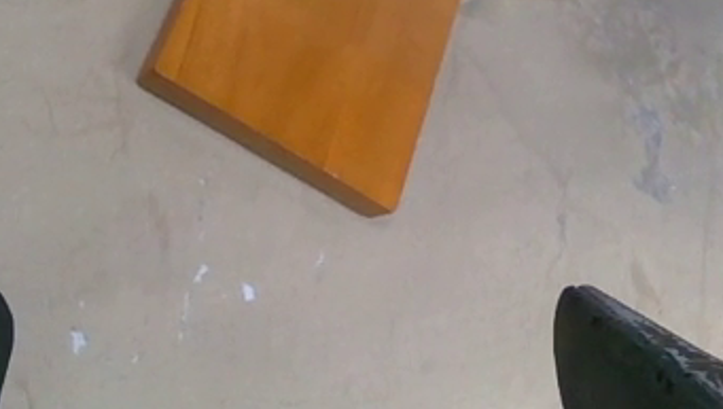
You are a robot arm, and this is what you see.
Could you estimate how far pixel <274, 96> is from the camera in mm? Tell me briefly.
Answer:
Pixel <274, 96> has a depth from the camera of 362 mm.
Could you estimate how far pixel <189, 291> is from the camera in mm? Tell me briefly.
Answer:
Pixel <189, 291> has a depth from the camera of 349 mm.
Could you estimate how far pixel <333, 143> is from the camera in mm? Tell me briefly.
Answer:
Pixel <333, 143> has a depth from the camera of 375 mm.
Could you estimate how far pixel <408, 318> is from the camera in mm? Tell me briefly.
Answer:
Pixel <408, 318> has a depth from the camera of 409 mm.
Could you estimate how far pixel <582, 83> is from the camera in mm? Tell me briefly.
Answer:
Pixel <582, 83> has a depth from the camera of 505 mm.
